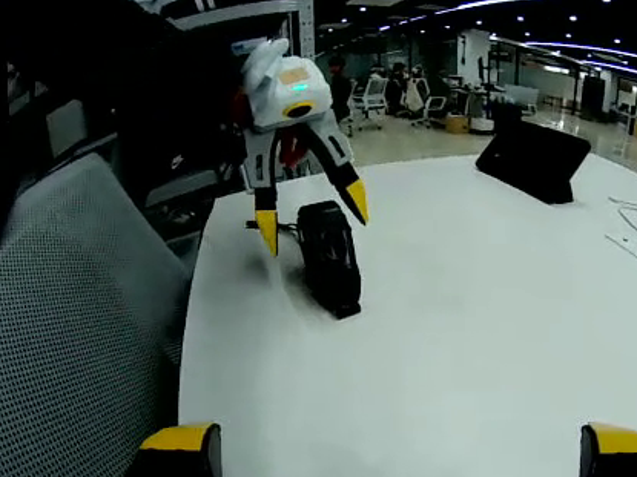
depth at point <508, 232> - 395 millimetres
Euclidean point <481, 95>–point <387, 256> - 5297 millimetres
camera-nearest of point <479, 5> and point <398, 17> - Point <479, 5>
far object point <280, 390> vs point <481, 95> - Point <481, 95>
depth of point <387, 256> - 377 millimetres
point <630, 414> z distance from camera - 132 millimetres
point <280, 390> → point <508, 232> length - 360 millimetres
